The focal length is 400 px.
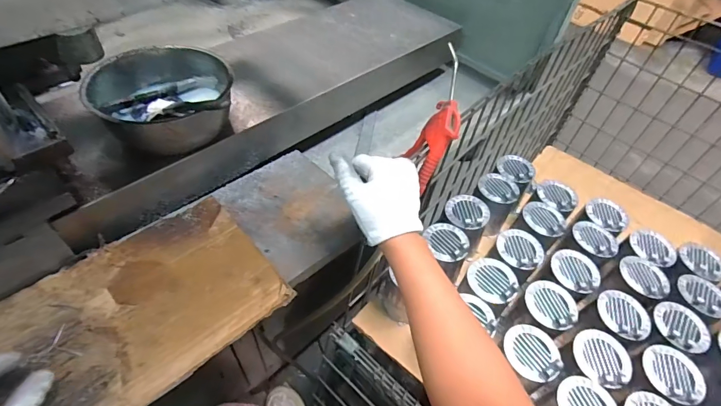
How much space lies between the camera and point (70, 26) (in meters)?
0.309

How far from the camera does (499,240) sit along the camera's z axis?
738mm

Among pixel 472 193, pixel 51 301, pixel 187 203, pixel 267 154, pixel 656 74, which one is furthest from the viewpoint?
pixel 656 74

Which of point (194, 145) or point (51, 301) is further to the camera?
point (194, 145)

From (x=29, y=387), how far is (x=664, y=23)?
134.1cm

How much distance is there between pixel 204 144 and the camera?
56.7 centimetres

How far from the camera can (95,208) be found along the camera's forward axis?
0.521 meters

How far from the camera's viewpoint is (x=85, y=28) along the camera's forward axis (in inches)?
12.15

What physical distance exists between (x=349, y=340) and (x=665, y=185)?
3.360 ft

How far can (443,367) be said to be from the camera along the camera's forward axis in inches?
14.02

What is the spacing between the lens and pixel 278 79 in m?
0.703

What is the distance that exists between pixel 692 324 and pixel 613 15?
699mm

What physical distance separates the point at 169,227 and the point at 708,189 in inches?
51.92

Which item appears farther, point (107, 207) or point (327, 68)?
point (327, 68)

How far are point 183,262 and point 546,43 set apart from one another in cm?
76.6

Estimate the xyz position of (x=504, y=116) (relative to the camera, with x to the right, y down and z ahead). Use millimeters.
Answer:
(288, -173, 791)

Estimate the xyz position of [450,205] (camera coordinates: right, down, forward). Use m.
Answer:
(0.183, 0.005, 0.806)

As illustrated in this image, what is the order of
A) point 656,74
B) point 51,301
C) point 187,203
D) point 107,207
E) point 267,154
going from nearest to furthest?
point 51,301 < point 107,207 < point 187,203 < point 267,154 < point 656,74

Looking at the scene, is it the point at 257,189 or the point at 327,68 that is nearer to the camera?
the point at 257,189

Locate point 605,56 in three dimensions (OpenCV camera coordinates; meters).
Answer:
(0.666, -0.396, 1.074)

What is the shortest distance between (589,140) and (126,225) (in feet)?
4.136

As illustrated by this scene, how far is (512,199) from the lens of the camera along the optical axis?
0.800m

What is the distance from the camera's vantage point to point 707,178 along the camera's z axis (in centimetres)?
105.9
